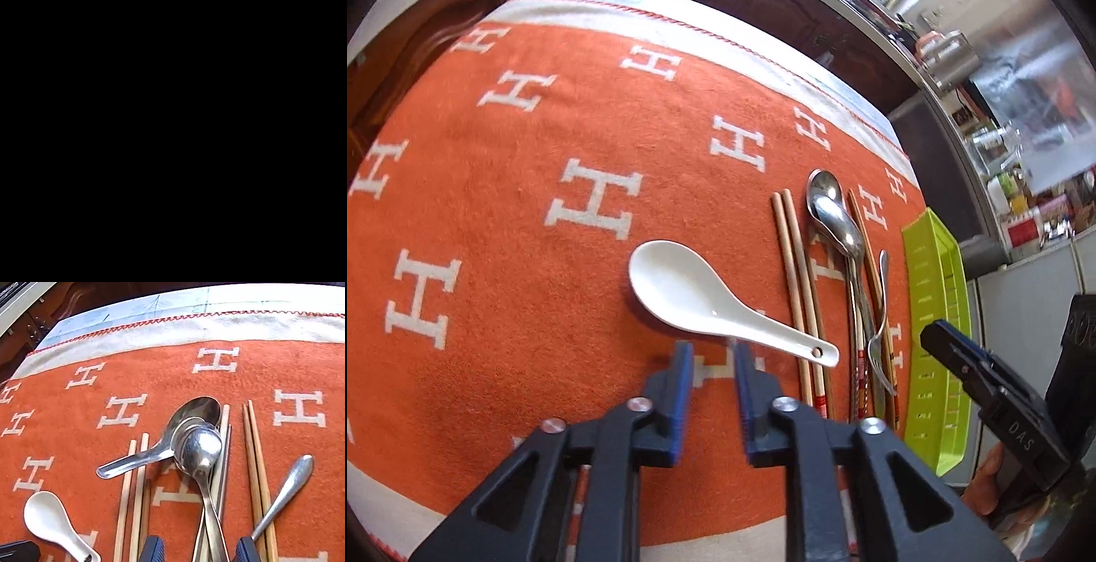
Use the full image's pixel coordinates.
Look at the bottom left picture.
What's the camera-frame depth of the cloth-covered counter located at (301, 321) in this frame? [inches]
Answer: 12.6
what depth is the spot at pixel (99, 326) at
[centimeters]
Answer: 47.1
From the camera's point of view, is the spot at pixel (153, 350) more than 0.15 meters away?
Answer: Yes
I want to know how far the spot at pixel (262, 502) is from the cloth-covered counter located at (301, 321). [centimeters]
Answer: 25.5
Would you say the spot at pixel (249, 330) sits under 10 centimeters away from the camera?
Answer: No
